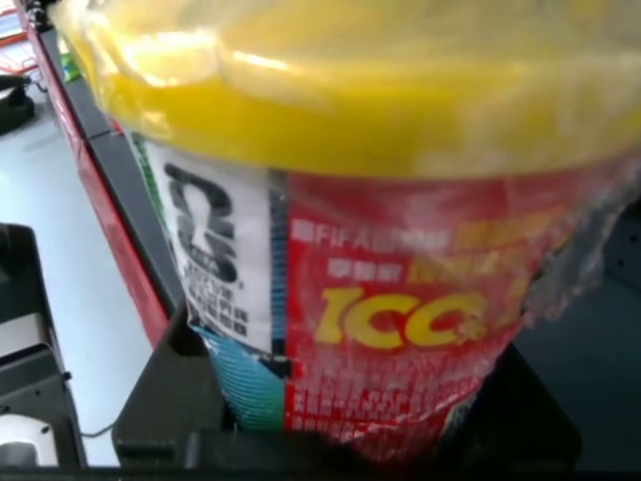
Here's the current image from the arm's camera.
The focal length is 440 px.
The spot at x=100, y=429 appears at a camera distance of 117 cm.
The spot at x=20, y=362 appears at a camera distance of 41 cm.
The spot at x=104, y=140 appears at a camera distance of 50 cm.
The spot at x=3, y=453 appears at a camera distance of 35 cm.
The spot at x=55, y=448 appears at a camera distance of 36 cm.
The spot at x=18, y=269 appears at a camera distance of 50 cm.
